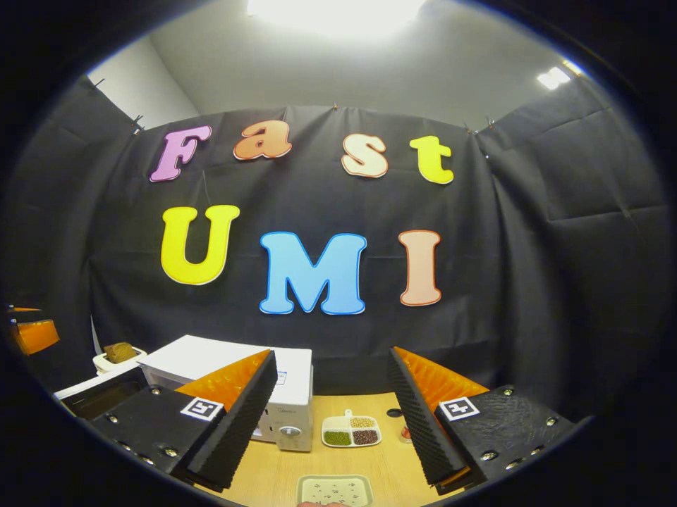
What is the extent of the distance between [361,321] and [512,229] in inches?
29.70

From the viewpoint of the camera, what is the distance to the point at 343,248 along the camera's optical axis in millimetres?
759

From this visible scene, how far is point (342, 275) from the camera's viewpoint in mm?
749

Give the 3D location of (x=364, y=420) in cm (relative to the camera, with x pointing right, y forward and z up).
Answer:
(8.3, 48.9, -56.0)

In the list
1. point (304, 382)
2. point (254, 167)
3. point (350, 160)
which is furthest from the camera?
point (350, 160)

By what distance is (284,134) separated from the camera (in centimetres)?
77.7

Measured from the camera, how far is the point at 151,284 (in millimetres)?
594

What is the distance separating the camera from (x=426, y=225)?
816 mm

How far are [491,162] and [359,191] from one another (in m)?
0.718

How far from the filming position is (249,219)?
2.342 ft

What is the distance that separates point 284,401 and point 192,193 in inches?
30.79

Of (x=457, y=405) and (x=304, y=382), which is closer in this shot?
(x=457, y=405)

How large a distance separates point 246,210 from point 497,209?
3.394 feet

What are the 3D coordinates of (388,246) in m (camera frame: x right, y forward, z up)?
(0.179, 0.786, 0.027)

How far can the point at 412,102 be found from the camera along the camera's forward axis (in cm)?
150.1

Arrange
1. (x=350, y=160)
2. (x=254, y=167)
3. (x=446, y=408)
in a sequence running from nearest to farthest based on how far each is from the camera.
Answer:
(x=446, y=408) → (x=254, y=167) → (x=350, y=160)

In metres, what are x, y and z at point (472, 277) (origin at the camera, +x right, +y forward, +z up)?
(0.545, 0.793, -0.105)

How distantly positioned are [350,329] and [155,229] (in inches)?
32.36

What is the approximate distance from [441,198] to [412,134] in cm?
39.9

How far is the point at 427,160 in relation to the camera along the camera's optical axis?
2.843 ft

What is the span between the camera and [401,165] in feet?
2.786

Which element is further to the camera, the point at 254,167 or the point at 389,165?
the point at 389,165

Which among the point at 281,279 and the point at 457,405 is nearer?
the point at 457,405
